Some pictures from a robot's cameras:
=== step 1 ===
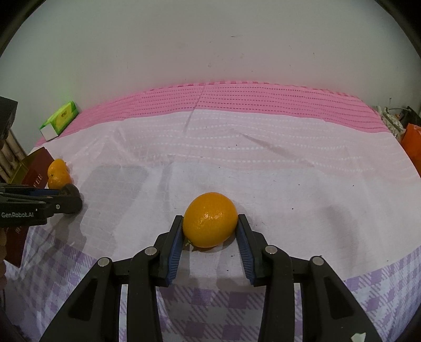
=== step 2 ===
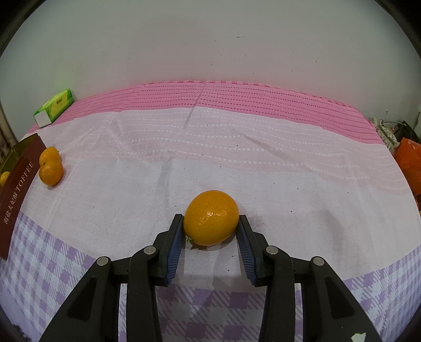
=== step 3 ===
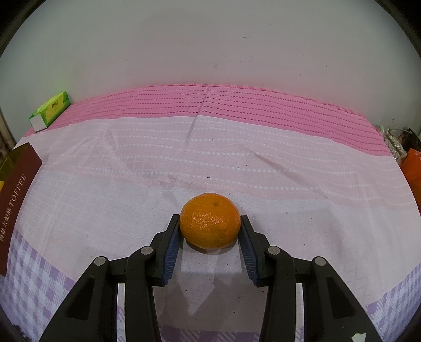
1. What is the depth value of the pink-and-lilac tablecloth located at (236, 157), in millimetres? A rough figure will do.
167 millimetres
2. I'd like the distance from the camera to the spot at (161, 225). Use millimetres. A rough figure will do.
119 millimetres
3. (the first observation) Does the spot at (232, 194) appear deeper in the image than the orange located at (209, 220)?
yes
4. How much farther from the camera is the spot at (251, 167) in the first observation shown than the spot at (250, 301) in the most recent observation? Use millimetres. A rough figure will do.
73 millimetres
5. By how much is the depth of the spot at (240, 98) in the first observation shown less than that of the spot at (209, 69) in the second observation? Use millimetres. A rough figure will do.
42 millimetres
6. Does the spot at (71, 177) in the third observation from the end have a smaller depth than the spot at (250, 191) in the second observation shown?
no
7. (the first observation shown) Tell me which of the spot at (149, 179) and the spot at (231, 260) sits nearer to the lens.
the spot at (231, 260)
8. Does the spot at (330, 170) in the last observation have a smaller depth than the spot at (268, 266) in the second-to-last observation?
no
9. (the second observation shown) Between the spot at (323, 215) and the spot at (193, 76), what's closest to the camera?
the spot at (323, 215)
